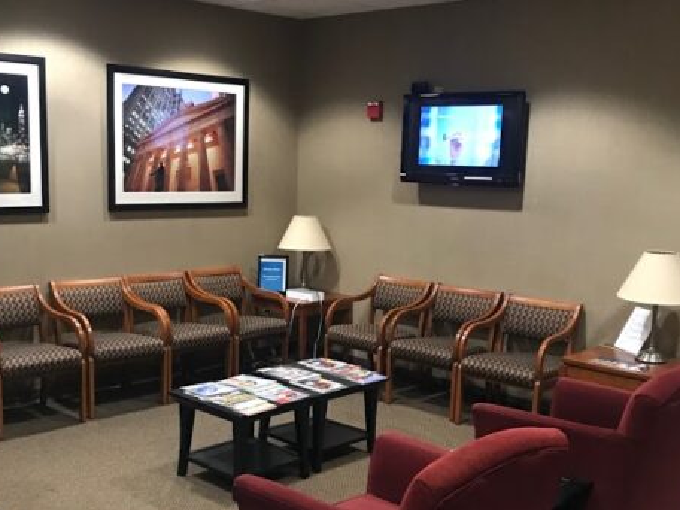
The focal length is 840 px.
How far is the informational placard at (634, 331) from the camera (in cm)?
478.5
